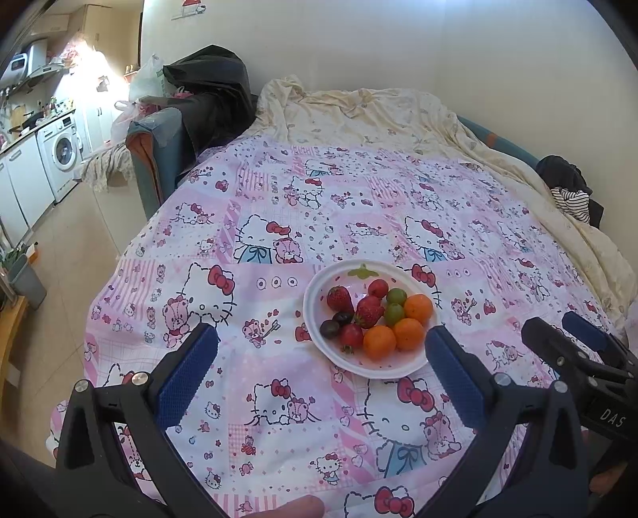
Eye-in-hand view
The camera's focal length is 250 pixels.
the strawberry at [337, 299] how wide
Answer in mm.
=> 33 millimeters
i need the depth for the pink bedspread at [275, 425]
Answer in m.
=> 0.206 meters
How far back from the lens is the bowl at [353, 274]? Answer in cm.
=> 38.4 centimeters
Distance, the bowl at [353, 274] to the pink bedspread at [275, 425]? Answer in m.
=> 0.250 meters
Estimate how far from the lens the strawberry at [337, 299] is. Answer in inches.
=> 12.9 inches
